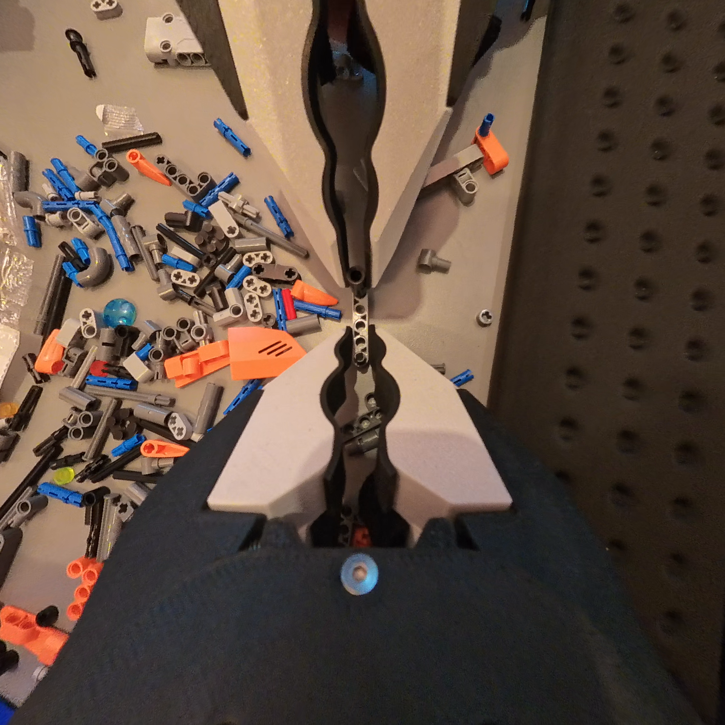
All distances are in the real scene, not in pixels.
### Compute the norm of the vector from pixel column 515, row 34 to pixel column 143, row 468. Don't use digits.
thirty centimetres

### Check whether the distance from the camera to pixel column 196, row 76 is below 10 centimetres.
no

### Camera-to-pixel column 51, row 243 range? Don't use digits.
seventeen centimetres

